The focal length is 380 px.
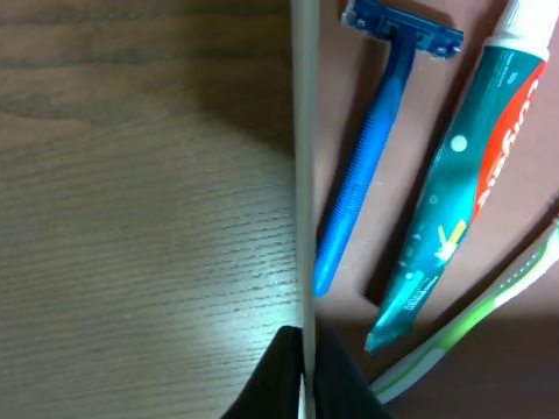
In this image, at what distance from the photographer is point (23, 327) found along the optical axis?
176mm

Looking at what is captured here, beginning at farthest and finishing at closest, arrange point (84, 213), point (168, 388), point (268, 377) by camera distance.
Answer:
1. point (168, 388)
2. point (84, 213)
3. point (268, 377)

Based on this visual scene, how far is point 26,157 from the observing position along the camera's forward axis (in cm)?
15.3

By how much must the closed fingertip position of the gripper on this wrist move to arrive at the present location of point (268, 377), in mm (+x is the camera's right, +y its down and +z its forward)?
(-6, -4, -29)

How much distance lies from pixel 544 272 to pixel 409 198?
0.077 meters

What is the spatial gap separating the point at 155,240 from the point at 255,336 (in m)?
0.064

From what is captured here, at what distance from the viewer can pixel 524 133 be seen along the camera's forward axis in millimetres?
148

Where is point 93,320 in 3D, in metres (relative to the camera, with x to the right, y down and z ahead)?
(-0.084, 0.051, 0.175)

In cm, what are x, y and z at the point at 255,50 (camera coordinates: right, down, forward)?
(-0.9, -5.9, 14.2)

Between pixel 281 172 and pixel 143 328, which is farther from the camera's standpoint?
pixel 143 328

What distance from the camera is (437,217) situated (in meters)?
0.142

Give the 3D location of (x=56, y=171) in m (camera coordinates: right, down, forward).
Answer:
(-0.089, -0.015, 0.155)

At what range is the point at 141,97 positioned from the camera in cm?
14.6

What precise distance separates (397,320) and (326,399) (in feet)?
0.348

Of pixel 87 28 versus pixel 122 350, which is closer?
pixel 87 28

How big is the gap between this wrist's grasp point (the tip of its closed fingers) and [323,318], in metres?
0.083

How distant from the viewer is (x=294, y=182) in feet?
0.512

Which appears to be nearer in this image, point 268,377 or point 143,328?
point 268,377

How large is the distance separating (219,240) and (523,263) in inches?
5.36

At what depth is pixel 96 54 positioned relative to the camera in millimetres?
142

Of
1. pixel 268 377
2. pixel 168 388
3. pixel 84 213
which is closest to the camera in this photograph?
pixel 268 377

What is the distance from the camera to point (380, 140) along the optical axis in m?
0.144

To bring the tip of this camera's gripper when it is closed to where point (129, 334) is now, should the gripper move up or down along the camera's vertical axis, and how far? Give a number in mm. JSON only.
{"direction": "down", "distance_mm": 24}

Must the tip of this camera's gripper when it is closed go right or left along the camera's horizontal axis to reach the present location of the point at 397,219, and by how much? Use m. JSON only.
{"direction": "right", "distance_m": 0.047}

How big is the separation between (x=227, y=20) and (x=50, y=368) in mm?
175

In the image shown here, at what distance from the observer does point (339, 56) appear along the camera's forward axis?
5.55 inches

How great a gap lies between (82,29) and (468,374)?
22.6 centimetres
